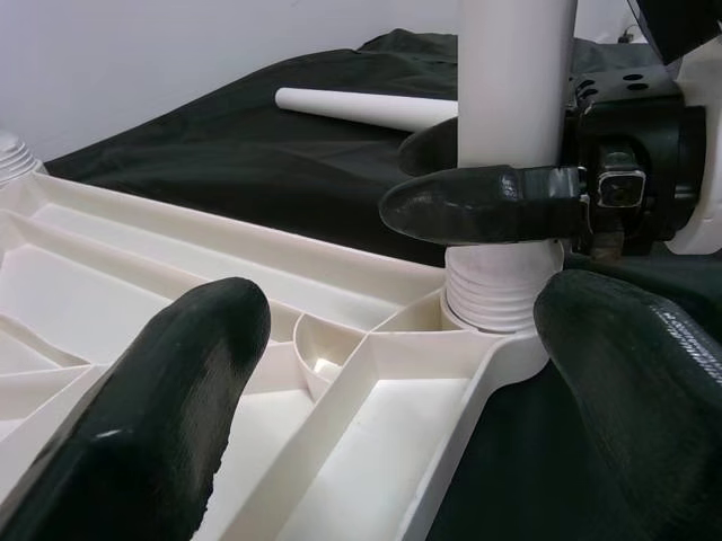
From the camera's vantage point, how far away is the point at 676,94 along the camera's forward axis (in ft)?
0.434

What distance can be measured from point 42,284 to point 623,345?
0.999ft

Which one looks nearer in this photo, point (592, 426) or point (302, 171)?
point (592, 426)

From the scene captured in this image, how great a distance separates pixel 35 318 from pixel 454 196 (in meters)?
0.234

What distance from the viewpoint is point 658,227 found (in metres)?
0.140

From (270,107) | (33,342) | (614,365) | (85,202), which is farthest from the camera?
(270,107)

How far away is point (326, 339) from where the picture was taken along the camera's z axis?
0.647 feet

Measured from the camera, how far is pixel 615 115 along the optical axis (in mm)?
137

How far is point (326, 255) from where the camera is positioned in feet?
0.752

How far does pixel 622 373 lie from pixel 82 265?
0.976 feet

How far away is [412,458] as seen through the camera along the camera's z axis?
155 mm

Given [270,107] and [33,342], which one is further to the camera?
[270,107]

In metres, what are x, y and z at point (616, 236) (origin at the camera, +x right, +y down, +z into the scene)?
(0.079, -0.010, 0.143)

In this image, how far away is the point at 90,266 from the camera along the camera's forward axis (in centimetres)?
27.6

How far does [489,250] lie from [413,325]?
53mm

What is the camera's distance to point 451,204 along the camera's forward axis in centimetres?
14.3

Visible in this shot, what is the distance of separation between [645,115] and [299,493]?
160mm

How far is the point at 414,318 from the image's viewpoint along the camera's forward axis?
202 millimetres

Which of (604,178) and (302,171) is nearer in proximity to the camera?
(604,178)

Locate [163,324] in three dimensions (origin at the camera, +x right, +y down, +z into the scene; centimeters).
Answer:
(-3.2, 0.9, 7.3)

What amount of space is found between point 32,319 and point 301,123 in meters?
0.281

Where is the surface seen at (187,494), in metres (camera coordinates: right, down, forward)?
(-0.025, 0.032, 0.065)

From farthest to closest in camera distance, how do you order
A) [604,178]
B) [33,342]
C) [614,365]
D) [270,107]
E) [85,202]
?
1. [270,107]
2. [85,202]
3. [33,342]
4. [604,178]
5. [614,365]
